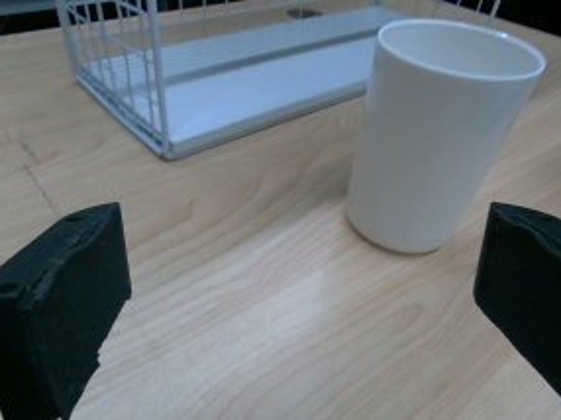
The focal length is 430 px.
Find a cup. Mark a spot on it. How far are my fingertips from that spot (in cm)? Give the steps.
Where the fingertips would meet: at (311, 259), depth: about 11.2 cm
Cup: at (414, 171), depth: about 19.9 cm
Forward = object depth - fingertip depth = 19.9 - 11.2 = 8.7 cm
Right of the fingertips: about 5.7 cm
Down from the fingertips: about -3.6 cm
Distance = sqrt(forward^2 + right^2 + down^2) = sqrt(8.7^2 + 5.7^2 + (-3.6)^2) = 11.0 cm
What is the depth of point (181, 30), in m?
0.48
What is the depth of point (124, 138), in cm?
30.3
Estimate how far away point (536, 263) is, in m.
0.08
